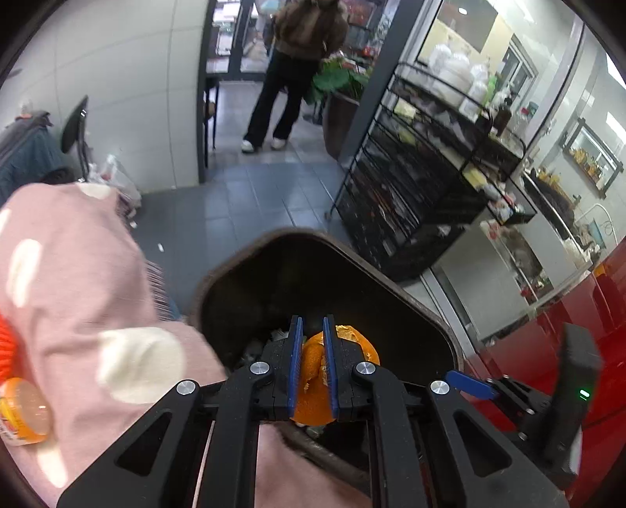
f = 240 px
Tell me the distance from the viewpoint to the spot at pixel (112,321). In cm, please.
approx. 12.8 centimeters

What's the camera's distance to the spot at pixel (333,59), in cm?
approx. 161.1 centimeters

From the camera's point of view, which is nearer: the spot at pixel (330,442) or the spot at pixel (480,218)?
the spot at pixel (330,442)

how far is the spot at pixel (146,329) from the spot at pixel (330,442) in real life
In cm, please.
approx. 43.7 centimeters

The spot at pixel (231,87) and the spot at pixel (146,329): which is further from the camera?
the spot at pixel (231,87)

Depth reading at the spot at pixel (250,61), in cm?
approx. 276.5 centimeters

